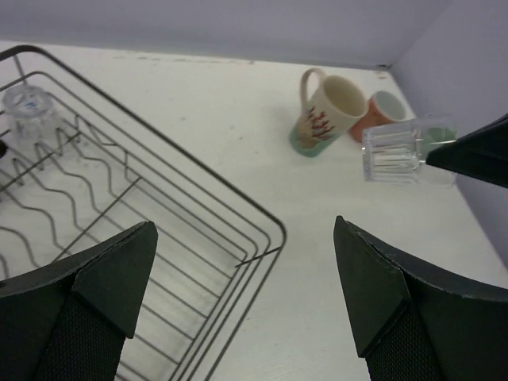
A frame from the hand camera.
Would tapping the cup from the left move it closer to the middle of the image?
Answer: no
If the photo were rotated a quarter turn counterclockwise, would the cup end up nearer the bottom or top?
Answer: top
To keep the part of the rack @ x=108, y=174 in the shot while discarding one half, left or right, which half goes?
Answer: right
